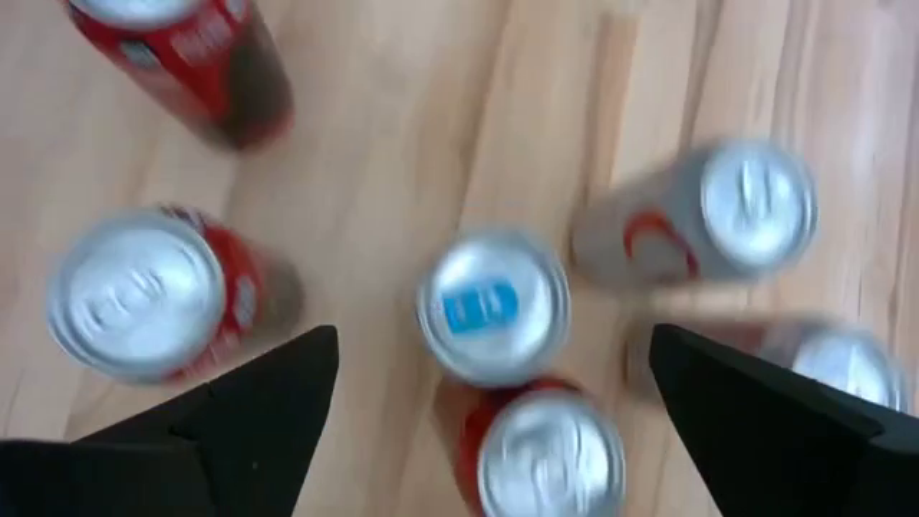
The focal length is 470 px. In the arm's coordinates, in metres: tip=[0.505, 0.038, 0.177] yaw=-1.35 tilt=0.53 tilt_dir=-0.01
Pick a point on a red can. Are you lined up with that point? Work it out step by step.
Red can: pixel (190, 45)
Where the gripper would land: (469, 338)
Error right in the picture ≈ -0.103 m
Error up in the picture ≈ 0.107 m
Picture right, in the arm's axes = (cos(yaw), sin(yaw)) = (cos(-1.35), sin(-1.35)) = (0.219, -0.976)
Picture up, in the arm's axes = (-sin(yaw), cos(yaw)) = (0.976, 0.219)
Move = error right × picture right + error up × picture up = -0.103 × (0.219, -0.976) + 0.107 × (0.976, 0.219) = (0.082, 0.124) m
New position = tip + move = (0.505, 0.038) + (0.082, 0.124) = (0.587, 0.162) m
Length of the move = √(0.082² + 0.124²) = 0.149 m
Lined up (within 0.02 m)? 0.149 ≥ 0.02, so no
